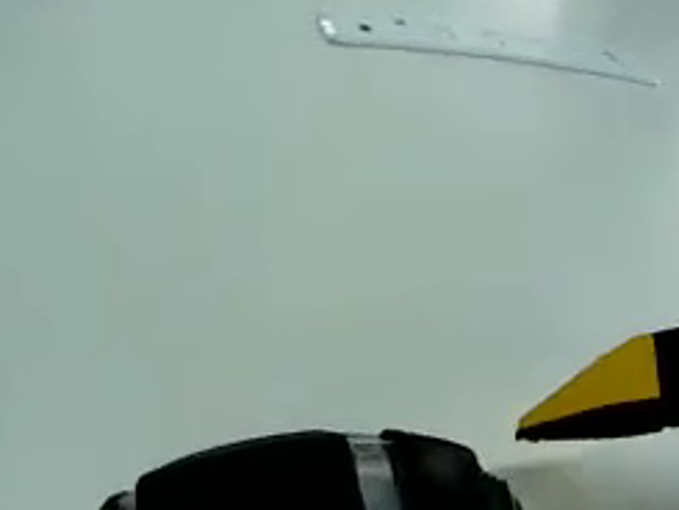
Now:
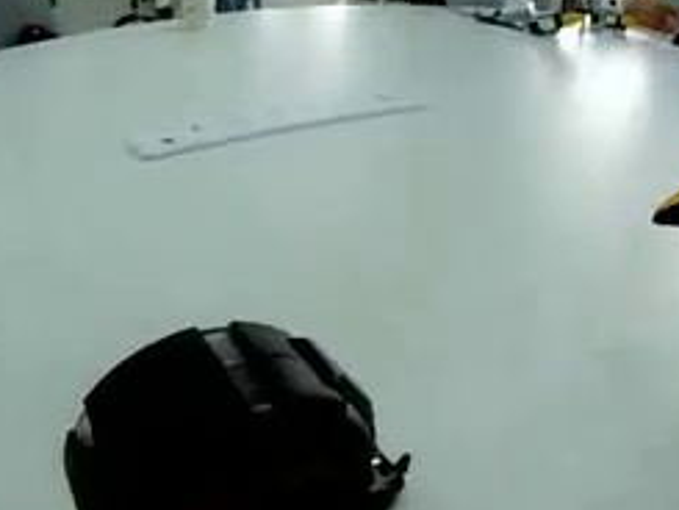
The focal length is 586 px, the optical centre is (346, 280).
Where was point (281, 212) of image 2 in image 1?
[465, 153]
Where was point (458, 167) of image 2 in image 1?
[663, 167]
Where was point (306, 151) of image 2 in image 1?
[508, 88]
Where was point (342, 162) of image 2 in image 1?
[544, 115]
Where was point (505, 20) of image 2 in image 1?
out of view
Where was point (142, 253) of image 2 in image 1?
[295, 153]
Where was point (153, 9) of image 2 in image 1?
out of view
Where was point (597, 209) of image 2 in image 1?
out of view
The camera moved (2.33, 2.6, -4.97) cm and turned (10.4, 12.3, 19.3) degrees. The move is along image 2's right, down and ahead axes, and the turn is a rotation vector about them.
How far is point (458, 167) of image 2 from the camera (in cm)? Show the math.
Same point in image 1: (663, 167)
Lens distortion: too large to triangulate
Depth by eye ~ 47.2 cm
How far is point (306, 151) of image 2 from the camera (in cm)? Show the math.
Same point in image 1: (508, 88)
Lens distortion: too large to triangulate
Depth by eye ~ 47.7 cm
